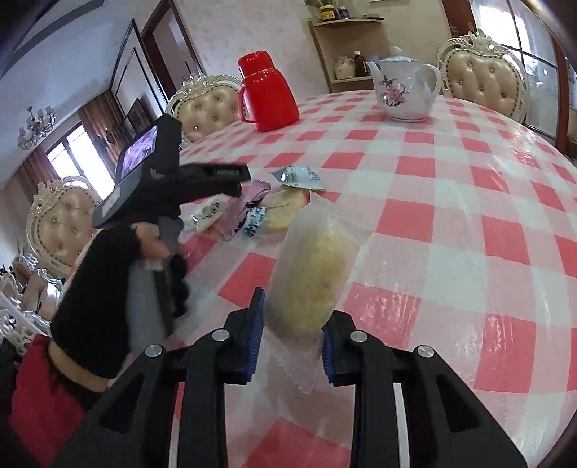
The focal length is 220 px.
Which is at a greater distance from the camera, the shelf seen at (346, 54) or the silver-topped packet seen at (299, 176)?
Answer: The shelf.
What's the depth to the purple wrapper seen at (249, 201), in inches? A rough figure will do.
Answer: 10 in.
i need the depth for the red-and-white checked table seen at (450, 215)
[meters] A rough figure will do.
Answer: 0.18 m.
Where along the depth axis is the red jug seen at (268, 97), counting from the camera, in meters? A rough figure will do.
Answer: 0.49 m.
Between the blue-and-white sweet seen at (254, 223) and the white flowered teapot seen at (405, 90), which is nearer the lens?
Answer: The blue-and-white sweet.
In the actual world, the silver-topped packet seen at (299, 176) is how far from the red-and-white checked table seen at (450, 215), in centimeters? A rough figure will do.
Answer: 17 cm.
